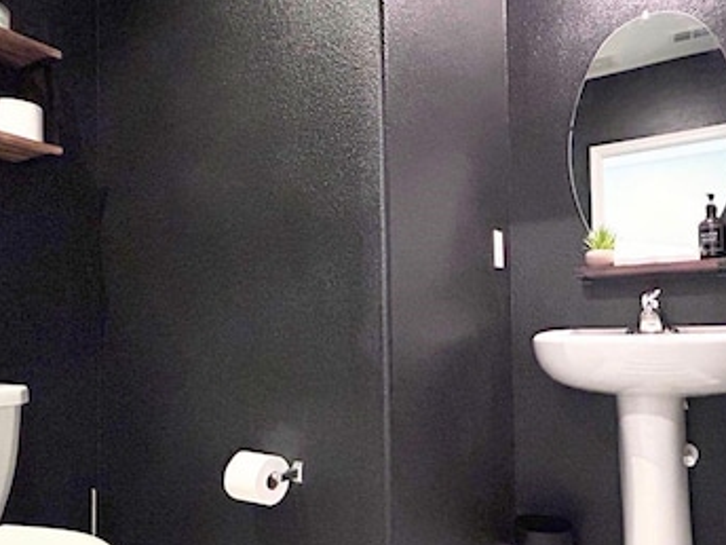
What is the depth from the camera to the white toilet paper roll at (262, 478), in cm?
123.2
